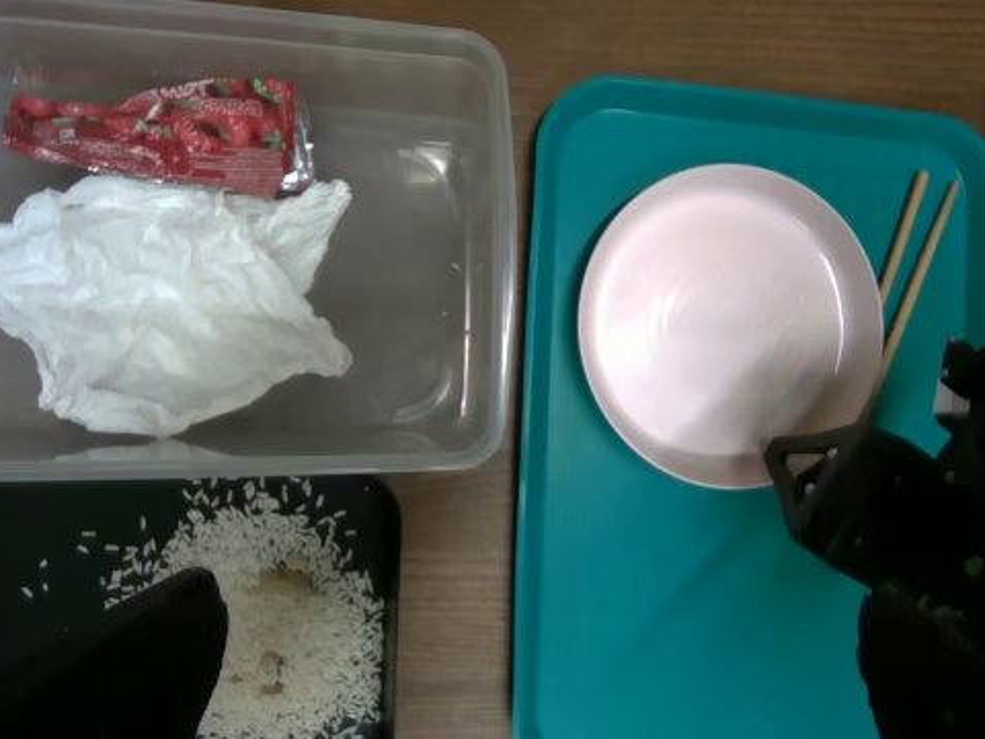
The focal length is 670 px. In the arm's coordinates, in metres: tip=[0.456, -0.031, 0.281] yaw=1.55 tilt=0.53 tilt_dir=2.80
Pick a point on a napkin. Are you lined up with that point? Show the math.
Napkin: pixel (146, 298)
Spot straight below the gripper: (449, 453)
Gap right in the image ≈ -0.151 m
Gap up in the image ≈ 0.078 m
Image right, in the arm's axes = (cos(yaw), sin(yaw)) = (cos(1.55), sin(1.55)) = (0.021, 1.000)
Image up, in the arm's axes = (-sin(yaw), cos(yaw)) = (-1.000, 0.021)
Move = gap right × image right + gap up × image up = -0.151 × (0.021, 1.000) + 0.078 × (-1.000, 0.021) = (-0.081, -0.149) m
Goal = tip + move = (0.456, -0.031) + (-0.081, -0.149) = (0.375, -0.180) m
Length of the move = √((-0.081)² + (-0.149)²) = 0.170 m
Lined up (within 0.02 m)? 0.170 ≥ 0.02, so no
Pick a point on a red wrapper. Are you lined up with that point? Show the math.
Red wrapper: pixel (156, 126)
Spot straight below the gripper: (449, 453)
Gap right in the image ≈ -0.143 m
Gap up in the image ≈ 0.158 m
Image right, in the arm's axes = (cos(yaw), sin(yaw)) = (cos(1.55), sin(1.55)) = (0.021, 1.000)
Image up, in the arm's axes = (-sin(yaw), cos(yaw)) = (-1.000, 0.021)
Move = gap right × image right + gap up × image up = -0.143 × (0.021, 1.000) + 0.158 × (-1.000, 0.021) = (-0.161, -0.140) m
Goal = tip + move = (0.456, -0.031) + (-0.161, -0.140) = (0.295, -0.171) m
Length of the move = √((-0.161)² + (-0.140)²) = 0.213 m
Lined up (within 0.02 m)? 0.213 ≥ 0.02, so no
